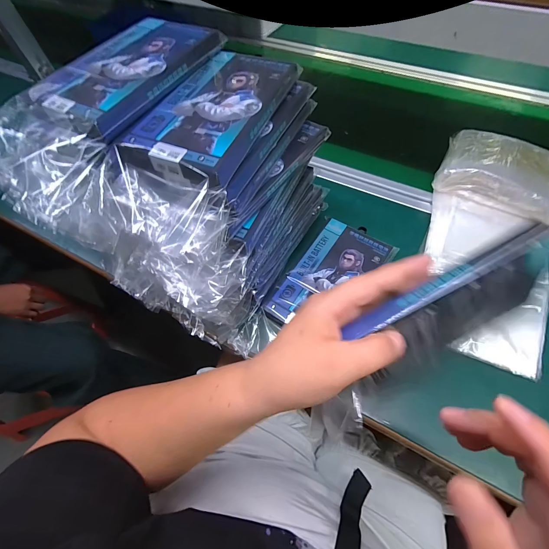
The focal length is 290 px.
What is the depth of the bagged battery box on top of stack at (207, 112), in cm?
25.8
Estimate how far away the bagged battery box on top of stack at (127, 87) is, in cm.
26.8
